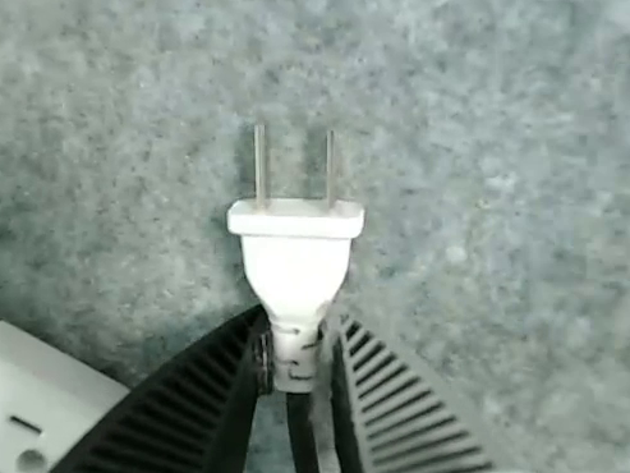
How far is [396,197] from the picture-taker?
0.406ft

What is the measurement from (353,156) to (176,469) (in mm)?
69

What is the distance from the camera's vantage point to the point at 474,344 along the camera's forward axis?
133 millimetres

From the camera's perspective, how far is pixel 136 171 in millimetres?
128

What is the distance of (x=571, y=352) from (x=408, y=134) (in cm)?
6.2

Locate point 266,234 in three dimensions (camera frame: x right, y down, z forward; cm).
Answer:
(-1.0, 0.0, 11.4)

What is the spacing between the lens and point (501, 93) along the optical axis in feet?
0.378

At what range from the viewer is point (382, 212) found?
12.5 cm

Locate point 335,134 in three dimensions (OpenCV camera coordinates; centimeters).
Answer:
(0.4, -2.1, 12.1)

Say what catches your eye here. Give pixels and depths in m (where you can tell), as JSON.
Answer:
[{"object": "black cord", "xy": [304, 469]}, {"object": "two-prong plug", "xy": [291, 251], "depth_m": 0.115}, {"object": "grey mat", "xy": [513, 85], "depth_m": 0.114}]

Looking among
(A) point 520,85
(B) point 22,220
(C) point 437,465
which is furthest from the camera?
(B) point 22,220

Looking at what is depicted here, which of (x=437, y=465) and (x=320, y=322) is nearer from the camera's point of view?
(x=437, y=465)

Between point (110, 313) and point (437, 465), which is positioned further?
point (110, 313)

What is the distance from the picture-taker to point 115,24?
11.9 centimetres

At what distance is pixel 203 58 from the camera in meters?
0.119

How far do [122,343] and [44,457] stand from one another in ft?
0.101

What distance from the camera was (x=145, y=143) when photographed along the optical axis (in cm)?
12.6

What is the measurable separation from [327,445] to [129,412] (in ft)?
0.207
